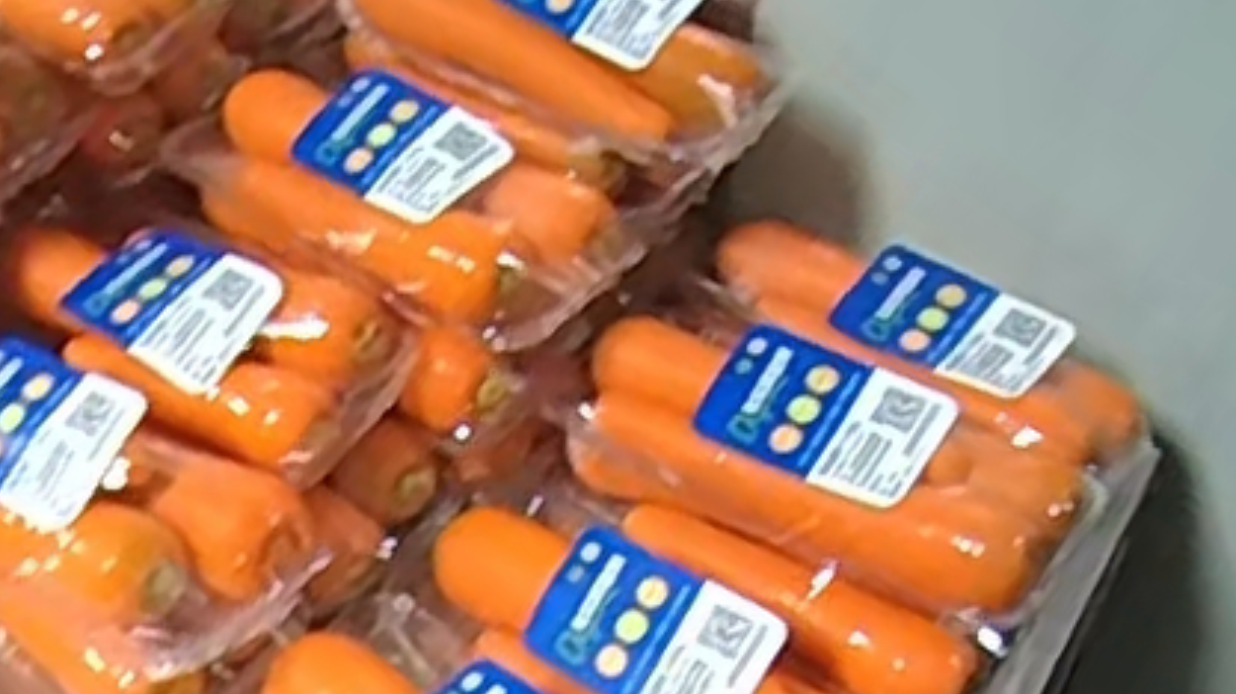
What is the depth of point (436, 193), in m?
0.73
